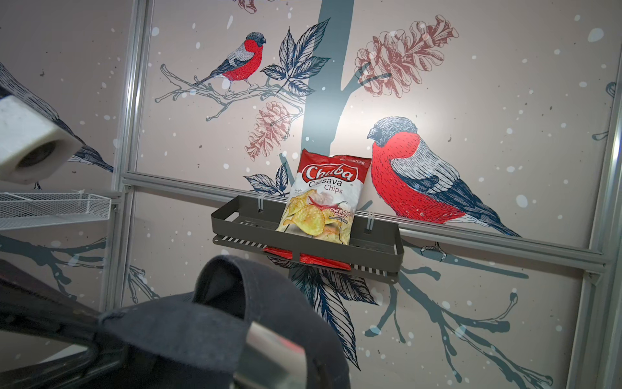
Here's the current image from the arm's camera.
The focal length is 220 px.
the chip bag at (319, 199)-to-pixel (202, 94) depth gap	17.6 centimeters
depth difference (pixel (292, 12) farther than pixel (526, 89))	11.1 centimeters
sensor-to-pixel (116, 265) distance	69.0 centimeters
